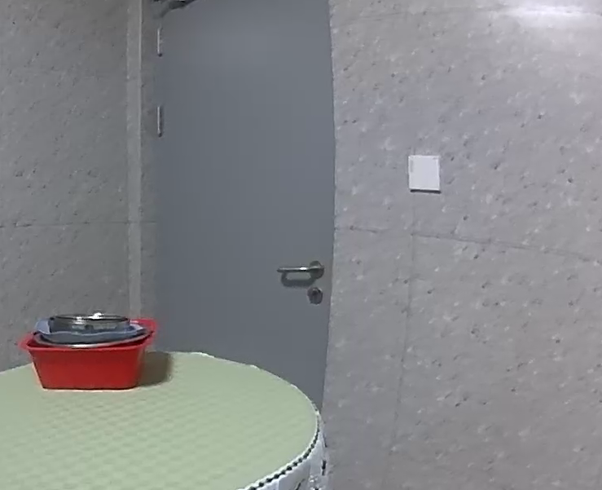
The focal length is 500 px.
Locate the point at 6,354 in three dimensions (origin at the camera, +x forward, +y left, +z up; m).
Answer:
(1.559, 1.047, -0.370)

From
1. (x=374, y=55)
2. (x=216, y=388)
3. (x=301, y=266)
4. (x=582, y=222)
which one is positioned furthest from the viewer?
(x=301, y=266)

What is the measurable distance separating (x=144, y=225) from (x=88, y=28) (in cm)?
87.3

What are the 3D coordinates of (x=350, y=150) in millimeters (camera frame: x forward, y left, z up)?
(1424, -148, 269)

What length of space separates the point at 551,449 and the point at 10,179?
1865mm

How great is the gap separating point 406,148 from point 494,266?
37.5cm

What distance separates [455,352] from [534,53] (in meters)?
0.792

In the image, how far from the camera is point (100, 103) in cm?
186.6

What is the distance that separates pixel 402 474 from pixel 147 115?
1.625 metres

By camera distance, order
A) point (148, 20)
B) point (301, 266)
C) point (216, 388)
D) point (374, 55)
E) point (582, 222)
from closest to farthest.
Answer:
point (216, 388) < point (582, 222) < point (374, 55) < point (301, 266) < point (148, 20)

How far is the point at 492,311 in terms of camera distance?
1.210 metres

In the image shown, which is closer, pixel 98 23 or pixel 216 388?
pixel 216 388

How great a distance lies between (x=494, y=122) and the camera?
3.919ft

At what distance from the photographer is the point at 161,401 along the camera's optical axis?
2.452ft

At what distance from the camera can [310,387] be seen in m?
1.570

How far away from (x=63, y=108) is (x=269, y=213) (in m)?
0.880

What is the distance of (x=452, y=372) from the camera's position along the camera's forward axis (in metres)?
1.264

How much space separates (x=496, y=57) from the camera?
1174 millimetres

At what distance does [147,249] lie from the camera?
2023mm

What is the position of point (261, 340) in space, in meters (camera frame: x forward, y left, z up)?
(1.698, 0.132, -0.323)

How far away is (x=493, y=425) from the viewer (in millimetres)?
1193

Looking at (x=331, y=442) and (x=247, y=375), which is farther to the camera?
(x=331, y=442)
